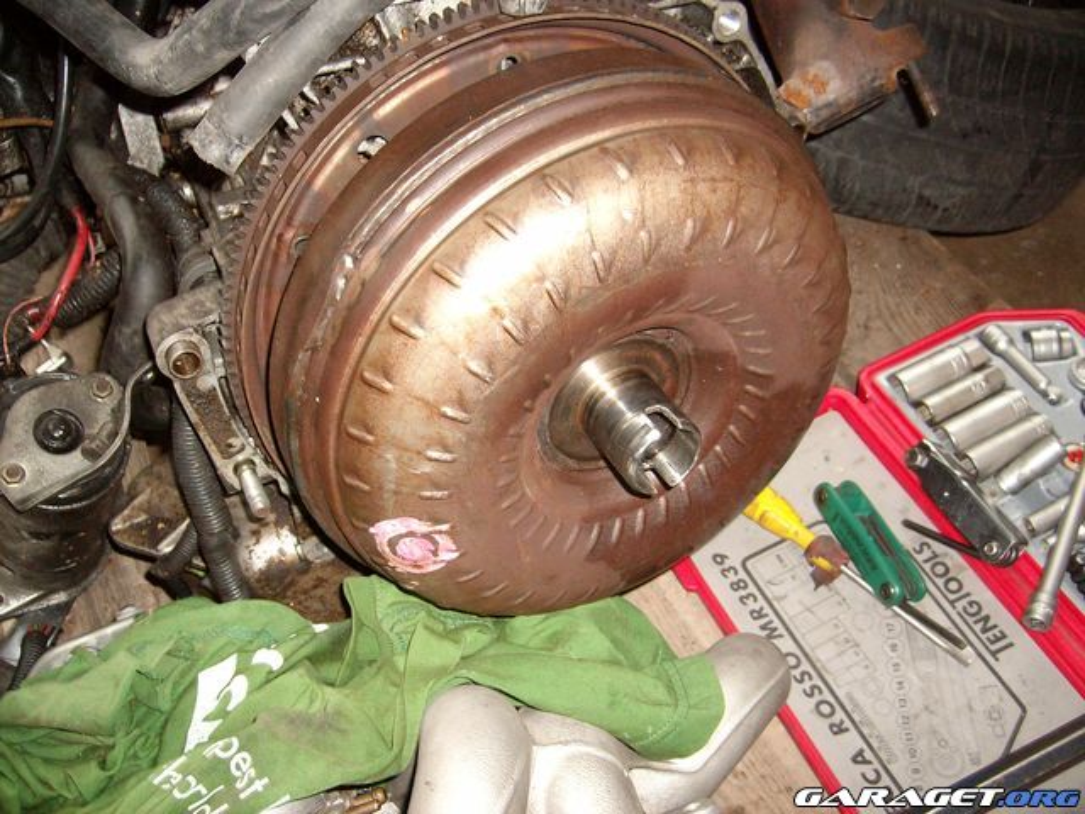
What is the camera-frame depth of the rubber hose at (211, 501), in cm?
59.5
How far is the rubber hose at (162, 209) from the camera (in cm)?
53.0
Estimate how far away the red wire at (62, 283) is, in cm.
56.0
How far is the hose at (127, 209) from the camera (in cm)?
55.5
